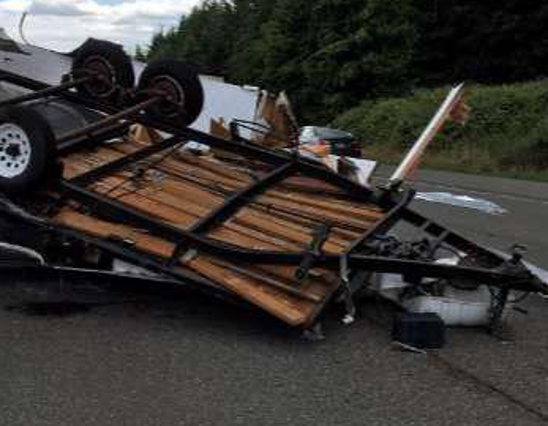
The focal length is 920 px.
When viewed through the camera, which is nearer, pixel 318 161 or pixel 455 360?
pixel 455 360

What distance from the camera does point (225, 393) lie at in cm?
506

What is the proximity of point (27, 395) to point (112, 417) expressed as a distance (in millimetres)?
636

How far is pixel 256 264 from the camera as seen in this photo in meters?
6.23

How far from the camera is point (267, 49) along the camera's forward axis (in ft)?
180

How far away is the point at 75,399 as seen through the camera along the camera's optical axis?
4.94 m

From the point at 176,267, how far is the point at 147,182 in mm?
1350

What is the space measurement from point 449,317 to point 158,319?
82.6 inches

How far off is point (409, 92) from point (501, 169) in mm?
17485

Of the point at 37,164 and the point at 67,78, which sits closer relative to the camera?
the point at 37,164

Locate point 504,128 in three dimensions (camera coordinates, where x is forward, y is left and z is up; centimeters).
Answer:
(3002, -741, 272)

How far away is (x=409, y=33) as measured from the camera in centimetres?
4440

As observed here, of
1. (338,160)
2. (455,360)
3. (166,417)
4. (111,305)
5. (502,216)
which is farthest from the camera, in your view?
(502,216)

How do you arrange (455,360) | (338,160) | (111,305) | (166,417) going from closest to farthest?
(166,417)
(455,360)
(111,305)
(338,160)

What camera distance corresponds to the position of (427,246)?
694 centimetres

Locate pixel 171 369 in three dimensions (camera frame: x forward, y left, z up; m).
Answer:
(5.49, 0.62, -0.95)

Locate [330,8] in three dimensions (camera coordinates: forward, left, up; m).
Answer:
(47.14, -2.88, 10.41)

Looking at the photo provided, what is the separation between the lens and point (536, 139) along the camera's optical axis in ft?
89.5

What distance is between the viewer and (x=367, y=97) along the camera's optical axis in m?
46.2

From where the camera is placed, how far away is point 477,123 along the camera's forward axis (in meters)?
31.7

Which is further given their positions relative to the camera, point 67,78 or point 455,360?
point 67,78

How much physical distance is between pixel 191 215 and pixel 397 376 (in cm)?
220

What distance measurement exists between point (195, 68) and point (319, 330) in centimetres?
417
